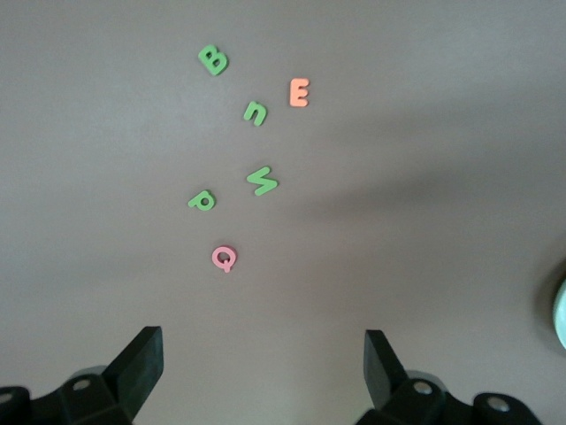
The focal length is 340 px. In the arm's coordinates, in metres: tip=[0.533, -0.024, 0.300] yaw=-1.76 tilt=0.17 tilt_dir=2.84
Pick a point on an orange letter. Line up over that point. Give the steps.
Orange letter: pixel (297, 83)
Spot straight below the gripper: (282, 203)
Offset right in the picture ≈ 0.022 m
Offset up in the picture ≈ 0.150 m
Picture right, in the arm's axes = (cos(yaw), sin(yaw)) = (cos(-1.76), sin(-1.76)) = (-0.188, -0.982)
Picture up, in the arm's axes = (-sin(yaw), cos(yaw)) = (0.982, -0.188)
Move = offset right × picture right + offset up × picture up = 0.022 × (-0.188, -0.982) + 0.150 × (0.982, -0.188) = (0.143, -0.050) m
Target = tip + move = (0.533, -0.024) + (0.143, -0.050) = (0.676, -0.074) m
Length of the move = √(0.143² + (-0.050)²) = 0.151 m
Lined up before moving (within 0.02 m)? 0.151 ≥ 0.02, so no
